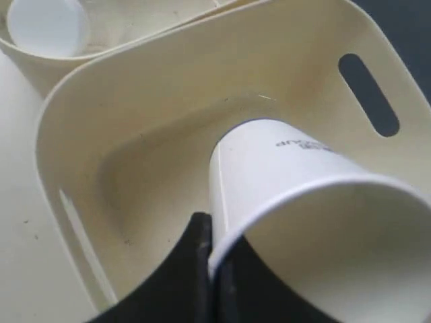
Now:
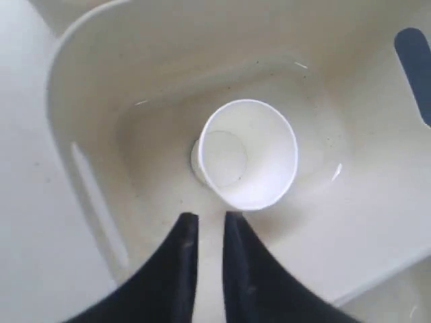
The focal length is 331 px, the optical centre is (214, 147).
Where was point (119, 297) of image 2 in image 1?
on the gripper
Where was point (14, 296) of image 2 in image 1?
out of view
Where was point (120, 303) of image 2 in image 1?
on the gripper
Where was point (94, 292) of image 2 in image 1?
out of view
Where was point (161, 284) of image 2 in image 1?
on the gripper
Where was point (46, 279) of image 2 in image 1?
out of view
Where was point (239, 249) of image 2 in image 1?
on the gripper
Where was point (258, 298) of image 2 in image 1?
on the gripper
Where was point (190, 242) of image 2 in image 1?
on the gripper
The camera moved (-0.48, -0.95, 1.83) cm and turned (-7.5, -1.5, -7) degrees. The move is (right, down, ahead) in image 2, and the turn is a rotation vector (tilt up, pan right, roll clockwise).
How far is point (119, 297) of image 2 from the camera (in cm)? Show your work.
Match in image 1: it moves with the camera, so can't triangulate
Estimated depth ≈ 6.7 cm
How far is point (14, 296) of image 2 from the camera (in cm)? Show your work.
Match in image 1: out of view, so can't triangulate
Estimated depth ≈ 26.0 cm
